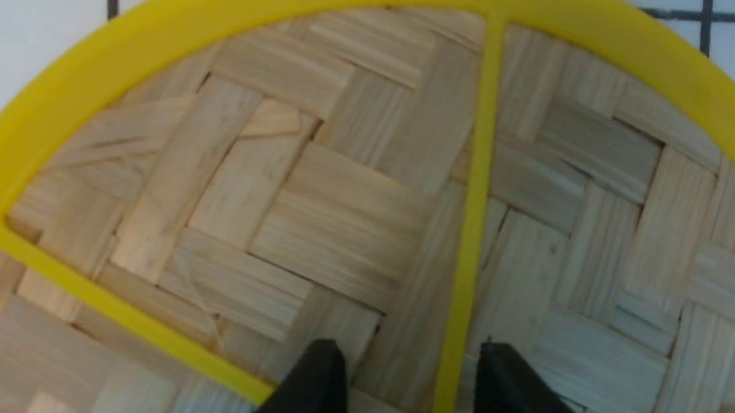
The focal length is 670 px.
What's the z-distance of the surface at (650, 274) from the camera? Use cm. 14
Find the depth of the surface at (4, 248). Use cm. 13
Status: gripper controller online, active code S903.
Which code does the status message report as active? Code S903
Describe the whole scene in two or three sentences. A close view shows a woven surface of pale, wood-coloured strips with a yellow curved rim and straight yellow bars across it. Behind it, at the top corners, is a white surface with dark lines. Two dark, blurry gripper fingertips reach in from the bottom edge.
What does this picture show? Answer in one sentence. It shows a close-up of a woven, light brown surface with a yellow curved edge and yellow bars, with two dark gripper tips at the bottom.
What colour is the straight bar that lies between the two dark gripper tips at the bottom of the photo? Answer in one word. Yellow
